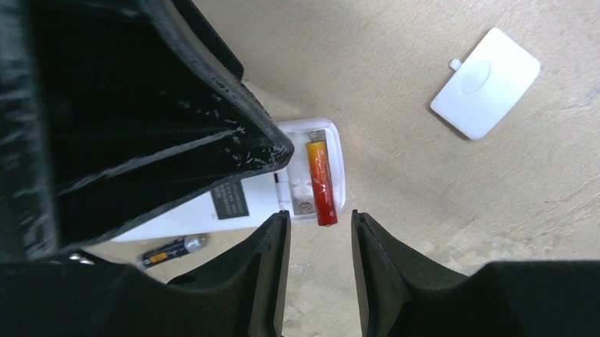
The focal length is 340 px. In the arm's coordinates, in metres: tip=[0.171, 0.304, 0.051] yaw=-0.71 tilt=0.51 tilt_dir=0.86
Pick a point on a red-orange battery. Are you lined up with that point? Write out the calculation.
Red-orange battery: at (316, 148)
Where the gripper would land: (321, 197)
Gap right in the image ≈ -0.002 m
Gap up in the image ≈ 0.024 m
Image right, in the arm's axes = (cos(yaw), sin(yaw)) = (cos(-0.71), sin(-0.71)) = (0.758, -0.652)
Image up, in the arm's axes = (-sin(yaw), cos(yaw)) = (0.652, 0.758)
Move = gap right × image right + gap up × image up = -0.002 × (0.758, -0.652) + 0.024 × (0.652, 0.758) = (0.014, 0.019) m
New position = tip + move = (0.171, 0.304) + (0.014, 0.019) = (0.185, 0.323) m
Distance to move = √(0.014² + 0.019²) = 0.024 m
Lined up (within 0.02 m)? 0.024 ≥ 0.02, so no
